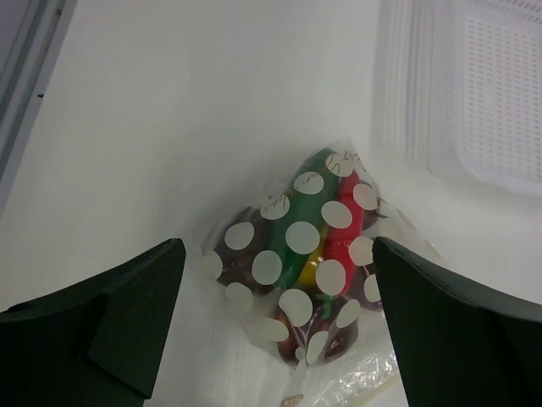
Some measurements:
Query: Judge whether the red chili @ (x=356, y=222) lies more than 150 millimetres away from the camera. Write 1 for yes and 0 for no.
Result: 1
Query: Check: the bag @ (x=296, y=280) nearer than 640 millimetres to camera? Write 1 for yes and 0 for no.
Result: 1
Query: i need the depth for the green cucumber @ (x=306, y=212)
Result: 295 millimetres
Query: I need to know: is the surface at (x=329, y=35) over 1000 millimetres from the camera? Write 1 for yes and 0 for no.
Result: 0
